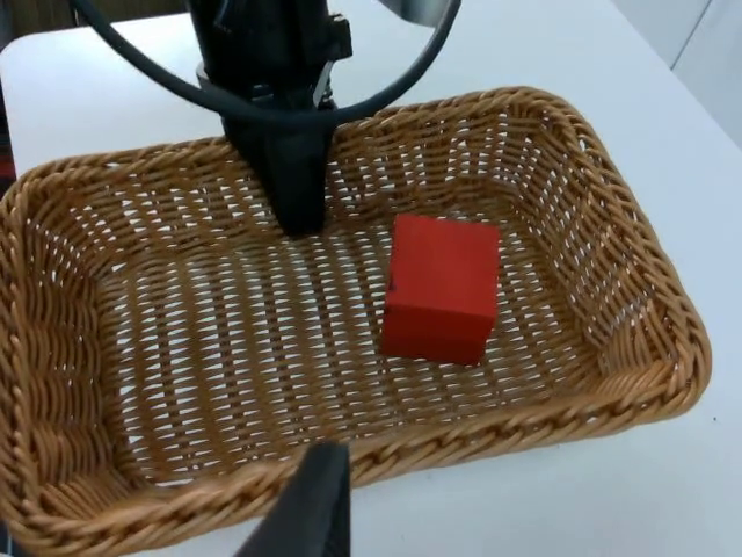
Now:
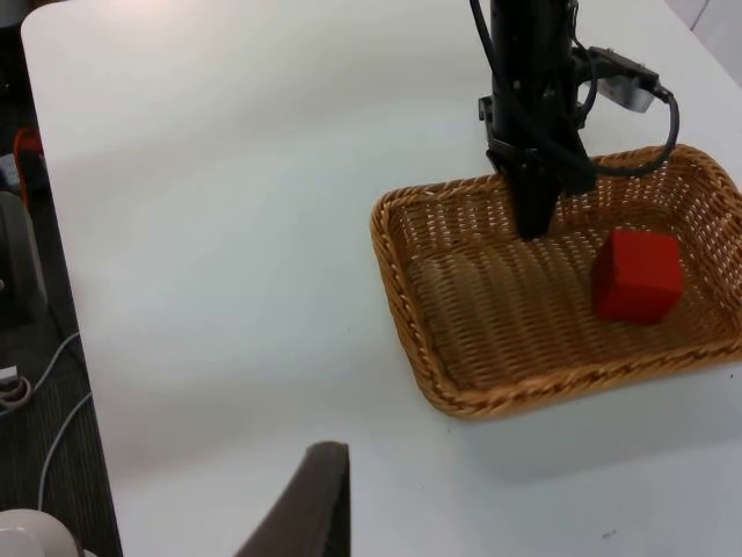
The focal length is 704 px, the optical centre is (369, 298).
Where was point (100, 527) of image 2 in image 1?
out of view
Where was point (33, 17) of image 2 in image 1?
[13, 51]
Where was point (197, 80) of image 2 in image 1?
[180, 117]
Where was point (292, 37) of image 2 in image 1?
hidden
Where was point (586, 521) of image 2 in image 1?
out of view
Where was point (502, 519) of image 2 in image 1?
out of view
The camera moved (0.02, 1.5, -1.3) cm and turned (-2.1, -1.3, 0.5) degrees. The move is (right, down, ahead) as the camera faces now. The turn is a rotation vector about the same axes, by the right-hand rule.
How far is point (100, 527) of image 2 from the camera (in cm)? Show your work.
Same point in image 1: out of view, so can't triangulate
Estimated depth: about 119.4 cm
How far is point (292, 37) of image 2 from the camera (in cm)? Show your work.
Same point in image 1: hidden, so can't triangulate
Estimated depth: about 72.8 cm
